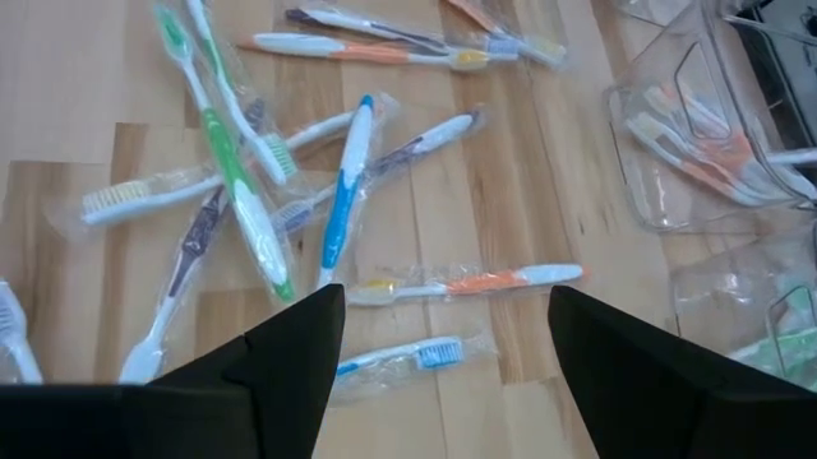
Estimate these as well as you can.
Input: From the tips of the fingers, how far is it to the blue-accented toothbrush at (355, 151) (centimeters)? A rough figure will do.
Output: 17 cm
